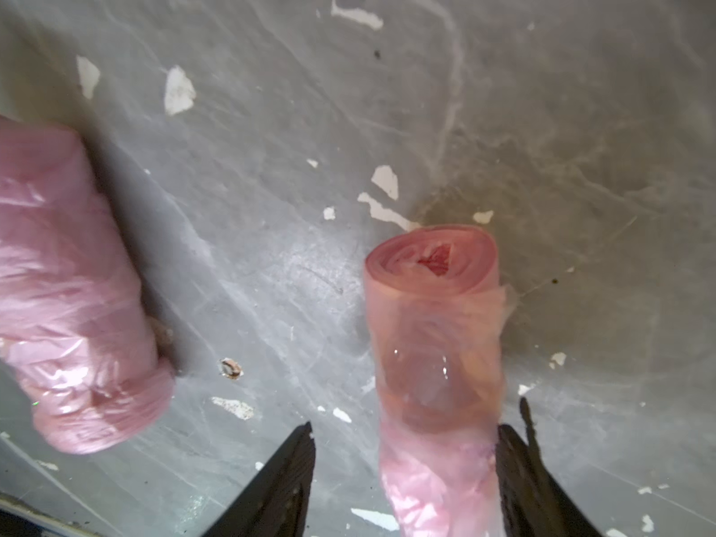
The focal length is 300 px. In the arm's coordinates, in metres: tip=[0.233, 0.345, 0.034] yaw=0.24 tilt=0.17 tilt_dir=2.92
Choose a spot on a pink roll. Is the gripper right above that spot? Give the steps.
Pink roll: pixel (49, 282)
Spot straight below the gripper: (398, 442)
Error right in the picture: about -0.103 m
Error up in the picture: about 0.047 m
Picture right, in the arm's axes = (cos(yaw), sin(yaw)) = (cos(0.24), sin(0.24)) = (0.971, 0.238)
Picture up, in the arm's axes = (-sin(yaw), cos(yaw)) = (-0.238, 0.971)
Move = error right * picture right + error up * picture up = -0.103 * (0.971, 0.238) + 0.047 * (-0.238, 0.971) = (-0.111, 0.021) m
Target = tip + move = (0.233, 0.345) + (-0.111, 0.021) = (0.122, 0.366) m
Length of the move = sqrt((-0.111)^2 + 0.021^2) = 0.113 m
Lined up (within 0.02 m)? 0.113 >= 0.02, so no
